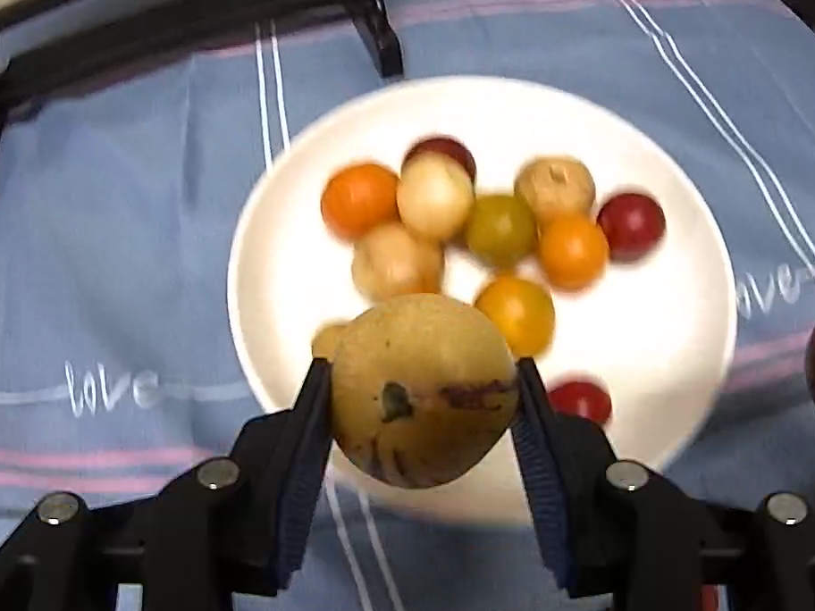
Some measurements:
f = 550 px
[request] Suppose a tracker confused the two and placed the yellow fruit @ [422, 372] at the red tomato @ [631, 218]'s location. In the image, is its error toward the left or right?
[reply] right
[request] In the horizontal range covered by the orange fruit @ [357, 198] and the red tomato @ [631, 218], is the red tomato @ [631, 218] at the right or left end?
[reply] right
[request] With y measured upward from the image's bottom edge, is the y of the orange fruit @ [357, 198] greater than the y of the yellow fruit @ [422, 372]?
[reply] yes
